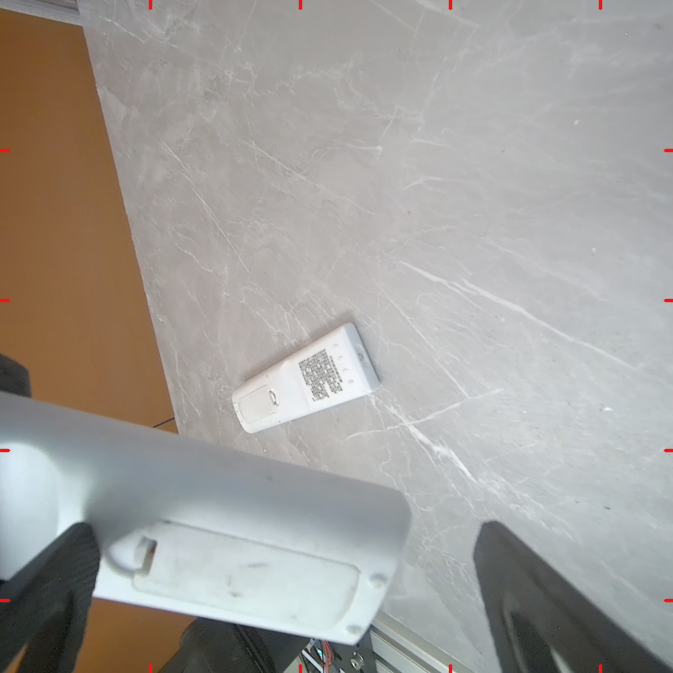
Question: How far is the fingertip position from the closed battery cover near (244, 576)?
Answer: 2.0 cm

